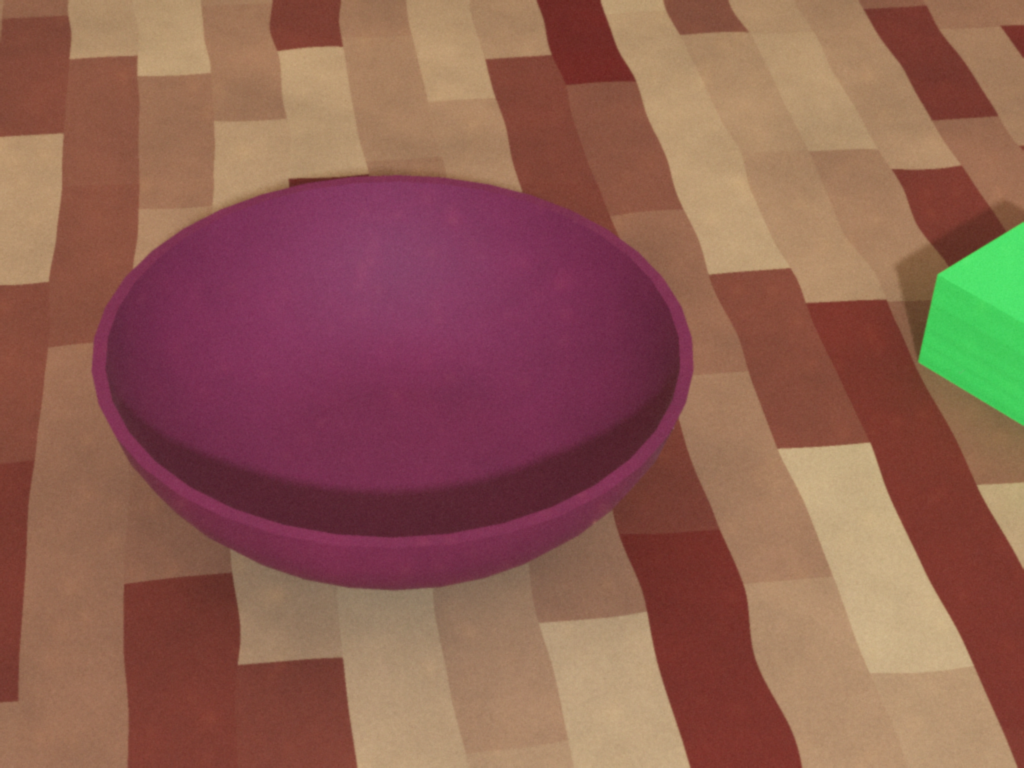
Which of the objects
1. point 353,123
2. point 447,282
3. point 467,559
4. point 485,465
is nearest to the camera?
point 467,559

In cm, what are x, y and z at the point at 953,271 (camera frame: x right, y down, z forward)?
(11.1, -2.8, 45.9)

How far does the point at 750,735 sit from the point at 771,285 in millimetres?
160

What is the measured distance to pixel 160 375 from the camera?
0.427 meters

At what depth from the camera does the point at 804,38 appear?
60.9cm

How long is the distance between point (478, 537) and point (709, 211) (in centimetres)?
19.5

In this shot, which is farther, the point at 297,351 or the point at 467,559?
the point at 297,351

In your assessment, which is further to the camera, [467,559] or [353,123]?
[353,123]

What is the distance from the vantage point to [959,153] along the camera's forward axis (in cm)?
55.6

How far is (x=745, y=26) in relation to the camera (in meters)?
0.615

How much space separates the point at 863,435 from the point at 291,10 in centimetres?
26.7

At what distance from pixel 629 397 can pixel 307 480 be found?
0.078 m

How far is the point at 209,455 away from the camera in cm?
42.4

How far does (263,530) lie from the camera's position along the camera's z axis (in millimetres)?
361

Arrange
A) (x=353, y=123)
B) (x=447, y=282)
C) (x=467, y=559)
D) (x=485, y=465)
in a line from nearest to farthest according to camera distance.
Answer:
(x=467, y=559), (x=485, y=465), (x=447, y=282), (x=353, y=123)

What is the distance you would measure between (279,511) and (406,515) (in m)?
0.029

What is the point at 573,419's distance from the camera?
1.440ft

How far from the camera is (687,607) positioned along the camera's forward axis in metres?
0.405

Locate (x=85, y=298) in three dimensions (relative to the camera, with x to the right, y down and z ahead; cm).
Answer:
(-11.4, -2.3, 48.6)

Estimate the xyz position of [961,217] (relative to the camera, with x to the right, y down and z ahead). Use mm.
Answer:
(131, -48, 529)

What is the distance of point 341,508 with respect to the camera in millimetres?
420

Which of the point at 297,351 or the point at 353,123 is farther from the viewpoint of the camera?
the point at 353,123
